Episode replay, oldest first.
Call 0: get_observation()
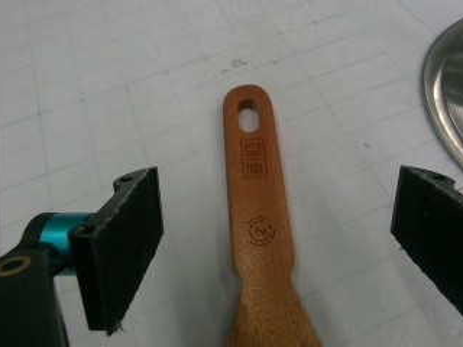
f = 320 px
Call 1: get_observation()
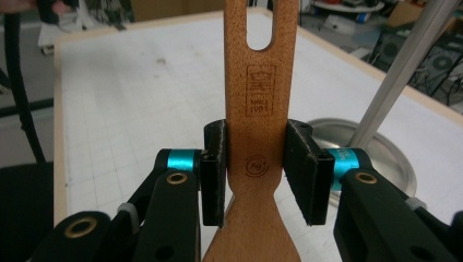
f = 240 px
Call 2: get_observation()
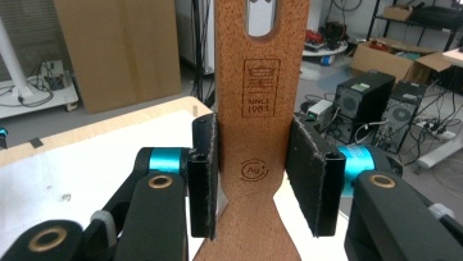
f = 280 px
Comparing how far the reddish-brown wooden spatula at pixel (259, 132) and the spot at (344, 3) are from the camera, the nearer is the reddish-brown wooden spatula at pixel (259, 132).
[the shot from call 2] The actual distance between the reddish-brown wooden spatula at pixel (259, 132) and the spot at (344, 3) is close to three hundred fifty-four centimetres.
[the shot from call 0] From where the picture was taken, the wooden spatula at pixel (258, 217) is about thirteen centimetres away.
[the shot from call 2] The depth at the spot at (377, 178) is seven centimetres.
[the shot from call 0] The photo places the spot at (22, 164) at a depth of sixteen centimetres.
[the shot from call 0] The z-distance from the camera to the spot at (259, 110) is fifteen centimetres.
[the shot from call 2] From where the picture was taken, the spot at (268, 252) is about eleven centimetres away.
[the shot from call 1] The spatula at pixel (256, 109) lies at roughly nine centimetres from the camera.
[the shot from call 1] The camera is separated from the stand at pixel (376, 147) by thirty centimetres.
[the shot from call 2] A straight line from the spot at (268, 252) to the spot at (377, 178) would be six centimetres long.
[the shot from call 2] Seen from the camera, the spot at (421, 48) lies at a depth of two hundred fifty-eight centimetres.
